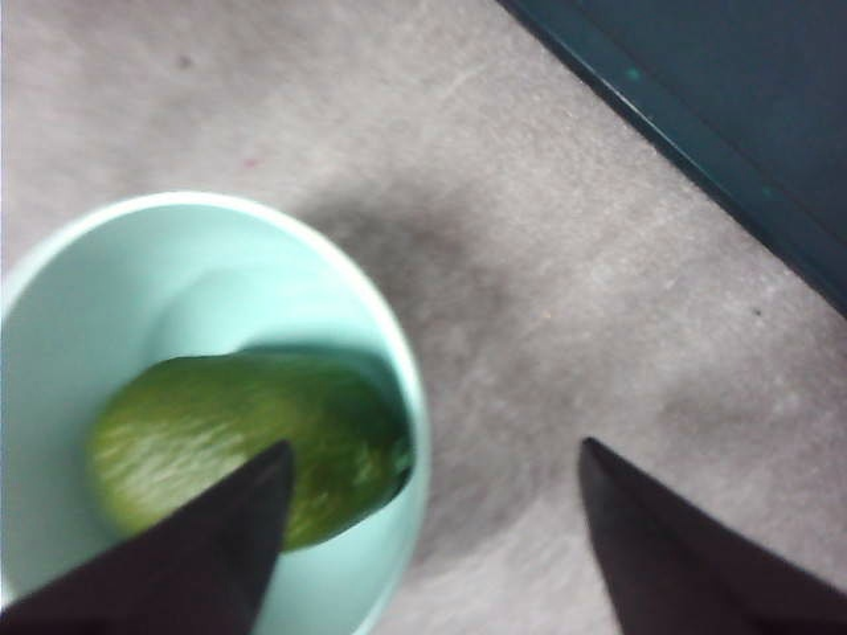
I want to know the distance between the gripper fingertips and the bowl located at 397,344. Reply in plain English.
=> The distance from the fingertips to the bowl located at 397,344 is 1 inch.
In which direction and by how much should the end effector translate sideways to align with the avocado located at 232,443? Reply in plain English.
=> Measured sideways from the fingers, the position of the avocado located at 232,443 is 2 inches left.
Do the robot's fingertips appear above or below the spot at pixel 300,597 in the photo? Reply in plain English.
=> The robot's fingertips appear above the spot at pixel 300,597 in the photo.
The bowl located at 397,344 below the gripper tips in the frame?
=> No.
